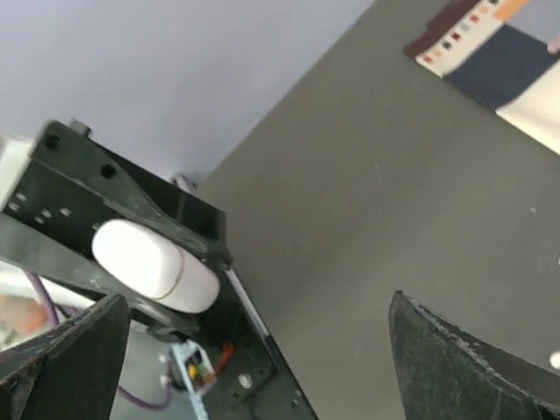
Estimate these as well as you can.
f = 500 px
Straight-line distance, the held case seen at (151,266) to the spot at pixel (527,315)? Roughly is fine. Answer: 36cm.
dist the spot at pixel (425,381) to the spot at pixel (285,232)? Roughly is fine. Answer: 52cm.
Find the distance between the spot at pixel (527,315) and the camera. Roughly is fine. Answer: 42cm.
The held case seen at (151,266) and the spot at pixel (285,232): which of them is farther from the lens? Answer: The spot at pixel (285,232).
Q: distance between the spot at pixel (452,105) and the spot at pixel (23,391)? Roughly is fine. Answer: 56cm.
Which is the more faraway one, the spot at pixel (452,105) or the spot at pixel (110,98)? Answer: The spot at pixel (110,98).
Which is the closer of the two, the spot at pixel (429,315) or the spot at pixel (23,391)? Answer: The spot at pixel (23,391).
